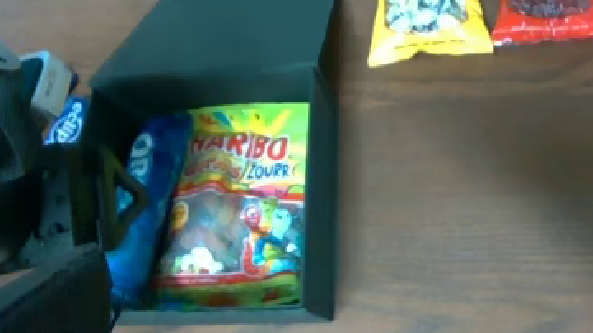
Q: How far does the hand have to reach forward to get level with the box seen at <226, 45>?
A: 0.366 m
Q: teleop check: sideways distance from claw to the Haribo packet seen at <229, 261>?
A: left by 0.105 m
Q: You're trying to reach the box. Move left or right?
A: left
Q: What is the depth value of the Haribo packet seen at <229, 261>?
A: 0.415 m
